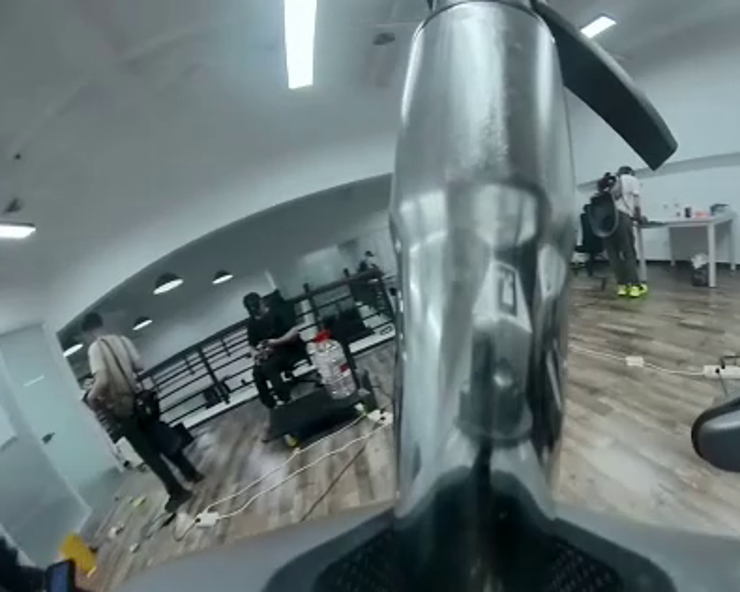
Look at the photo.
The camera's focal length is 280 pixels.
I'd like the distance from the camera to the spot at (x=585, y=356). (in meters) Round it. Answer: Around 1.58 meters
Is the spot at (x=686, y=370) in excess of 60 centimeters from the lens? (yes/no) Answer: Yes
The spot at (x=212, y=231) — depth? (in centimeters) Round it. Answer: Around 354 centimeters
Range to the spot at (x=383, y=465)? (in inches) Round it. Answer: Around 56 inches
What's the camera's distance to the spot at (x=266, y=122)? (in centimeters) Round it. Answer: Around 352 centimeters
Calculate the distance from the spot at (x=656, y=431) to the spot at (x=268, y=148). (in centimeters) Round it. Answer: Around 449 centimeters
